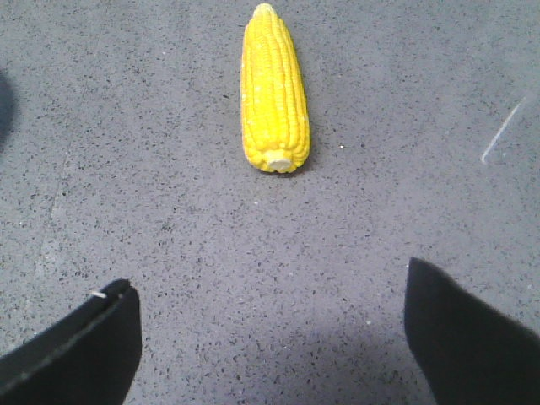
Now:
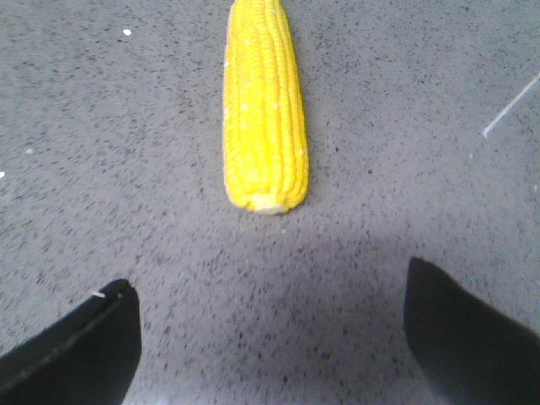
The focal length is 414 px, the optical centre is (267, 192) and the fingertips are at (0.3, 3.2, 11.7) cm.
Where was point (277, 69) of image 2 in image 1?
[282, 63]
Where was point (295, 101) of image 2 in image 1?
[298, 86]
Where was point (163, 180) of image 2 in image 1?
[194, 154]
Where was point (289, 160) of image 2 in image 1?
[294, 123]
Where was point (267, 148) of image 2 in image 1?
[276, 114]
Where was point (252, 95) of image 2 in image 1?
[263, 80]
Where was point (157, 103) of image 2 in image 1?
[188, 101]
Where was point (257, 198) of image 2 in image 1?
[269, 154]
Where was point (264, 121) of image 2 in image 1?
[273, 96]
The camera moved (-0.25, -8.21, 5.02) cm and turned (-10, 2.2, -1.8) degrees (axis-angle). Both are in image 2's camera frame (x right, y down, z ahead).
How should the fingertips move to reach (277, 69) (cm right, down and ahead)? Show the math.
In image 1: (282, 63)
Lens distortion: small
Corrected for the turn = (282, 63) rotated by (10, -2.2, 1.8) degrees = (272, -21)
Shift in y = -21 - 69 = -90 px
Pixels from centre = -21 - 192 = -213 px
Depth = (focal length * move down - pixels from centre * move ahead) / shift = (414 * (-8.21) - (-213) * 5.02) / (-90) = (-3398.94 - (-1069.26)) / (-90) = -2329.68 / (-90) = 25.9 cm
Right of the camera = (x - centre x) * depth / focal length = (277 - 267) * 25.9 / 414 = 0.6 cm
Down from the camera = (y - centre y) * depth / focal length = (69 - 192) * 25.9 / 414 = -7.7 cm
Offset = (right, down, depth) - fingertips = (0.6, -7.7, 25.9) - (0.3, 3.2, 11.7) = (0.3, -10.9, 14.2) cm
Between the fingers? no
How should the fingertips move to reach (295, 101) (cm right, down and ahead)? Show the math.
In image 1: (298, 86)
Lens distortion: small
Corrected for the turn = (298, 86) rotated by (10, -2.2, 1.8) degrees = (288, 6)
Shift in y = 6 - 101 = -95 px
Pixels from centre = 6 - 192 = -186 px
Depth = (focal length * move down - pixels from centre * move ahead) / shift = (414 * (-8.21) - (-186) * 5.02) / (-95) = (-3398.94 - (-933.72)) / (-95) = -2465.22 / (-95) = 25.9 cm
Right of the camera = (x - centre x) * depth / focal length = (295 - 267) * 25.9 / 414 = 1.8 cm
Down from the camera = (y - centre y) * depth / focal length = (101 - 192) * 25.9 / 414 = -5.7 cm
Offset = (right, down, depth) - fingertips = (1.8, -5.7, 25.9) - (0.3, 3.2, 11.7) = (1.5, -8.9, 14.2) cm
Between the fingers? no
